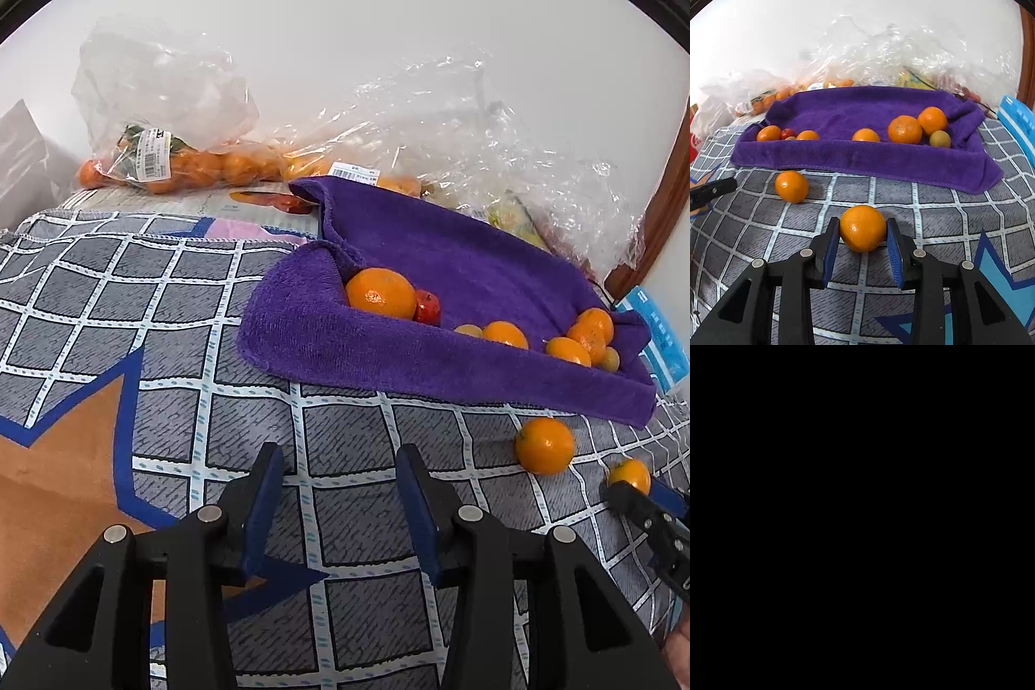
Q: Distance of the purple towel seen at (833, 156) from camera < 10 cm?
A: Nope.
Q: Distance of the orange seen at (863, 228) from the lens? (in cm) Round it.
A: Looks like 10 cm.
Q: What depth does the camera see the spot at (996, 201) at? (in cm) Round it.
A: Roughly 13 cm from the viewpoint.
Q: Depth to the checked blanket seen at (939, 220), please. (in cm) Round it.
A: The depth is 13 cm.
Q: Which one is closer to the lens, the spot at (996, 121) or the spot at (776, 53), in this image?
A: The spot at (996, 121) is closer to the camera.
